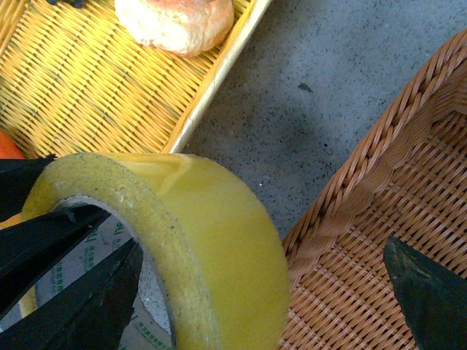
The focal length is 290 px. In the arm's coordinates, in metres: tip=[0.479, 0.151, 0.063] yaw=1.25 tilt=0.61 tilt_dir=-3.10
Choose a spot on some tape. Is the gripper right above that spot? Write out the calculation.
Tape: at (212, 227)
Where the gripper would land: (256, 243)
Error right in the image ≈ -0.011 m
Error up in the image ≈ 0.007 m
Image right, in the arm's axes = (cos(yaw), sin(yaw)) = (cos(1.25), sin(1.25)) = (0.315, 0.949)
Image up, in the arm's axes = (-sin(yaw), cos(yaw)) = (-0.949, 0.315)
Move = error right × image right + error up × image up = -0.011 × (0.315, 0.949) + 0.007 × (-0.949, 0.315) = (-0.010, -0.008) m
Goal = tip + move = (0.479, 0.151) + (-0.010, -0.008) = (0.469, 0.143) m
Length of the move = √((-0.010)² + (-0.008)²) = 0.013 m
Lined up (within 0.02 m)? 0.013 < 0.02, so yes
